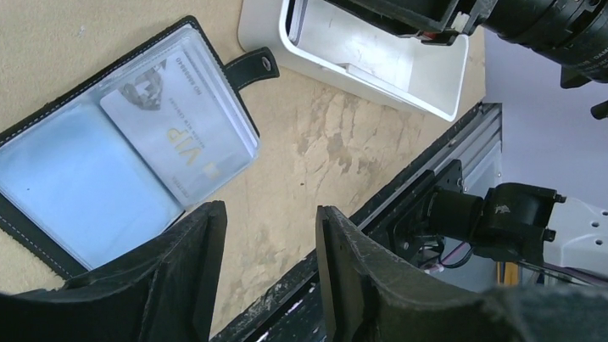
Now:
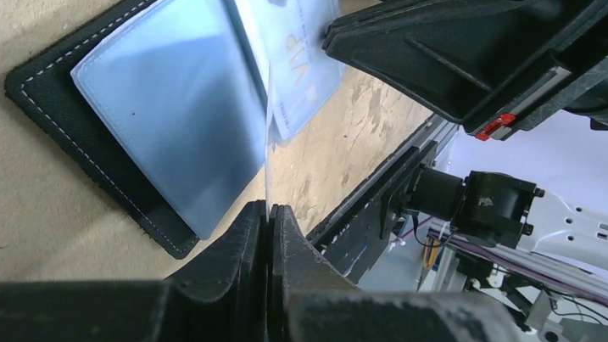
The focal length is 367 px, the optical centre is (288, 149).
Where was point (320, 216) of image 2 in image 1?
[295, 258]
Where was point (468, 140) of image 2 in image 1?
[515, 148]
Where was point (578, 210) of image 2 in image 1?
[605, 214]
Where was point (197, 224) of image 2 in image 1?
hidden
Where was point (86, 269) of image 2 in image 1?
hidden
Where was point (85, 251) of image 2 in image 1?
hidden
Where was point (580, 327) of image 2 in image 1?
out of view
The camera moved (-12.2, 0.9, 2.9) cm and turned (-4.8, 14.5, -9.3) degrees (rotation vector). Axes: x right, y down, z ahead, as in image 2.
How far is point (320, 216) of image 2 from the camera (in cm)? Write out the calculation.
In image 1: (295, 258)
Lens distortion: small
Corrected for the turn = (295, 258) rotated by (4.8, -14.5, 9.3) degrees = (186, 220)
Disparity in x = 186 − 320 = -134 px
Pixels from centre = 186 − 288 = -102 px
Depth = (focal length × move right − pixels from centre × move ahead) / disparity = (367 × (-12.2) − (-102) × 2.9) / (-134) = (-4477.4 − (-295.8)) / (-134) = -4181.6 / (-134) = 31.2 cm
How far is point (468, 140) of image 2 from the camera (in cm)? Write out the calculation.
In image 1: (515, 148)
Lens distortion: small
Corrected for the turn = (515, 148) rotated by (4.8, -14.5, 9.3) degrees = (402, 145)
Disparity in x = 402 − 468 = -66 px
Pixels from centre = 402 − 288 = 114 px
Depth = (focal length × move right − pixels from centre × move ahead) / disparity = (367 × (-12.2) − 114 × 2.9) / (-66) = (-4477.4 − 330.6) / (-66) = -4808 / (-66) = 72.8 cm
